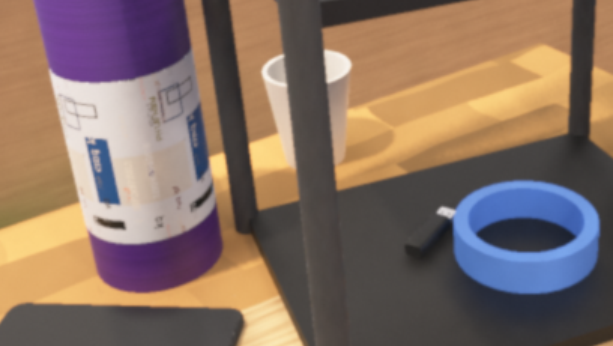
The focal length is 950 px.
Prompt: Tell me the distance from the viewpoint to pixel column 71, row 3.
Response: 554 mm

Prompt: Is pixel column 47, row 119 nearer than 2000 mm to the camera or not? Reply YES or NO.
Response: NO

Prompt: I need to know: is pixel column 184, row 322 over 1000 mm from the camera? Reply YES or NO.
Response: NO

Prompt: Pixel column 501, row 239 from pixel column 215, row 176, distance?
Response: 251 mm

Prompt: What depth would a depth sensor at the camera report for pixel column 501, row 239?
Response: 639 mm

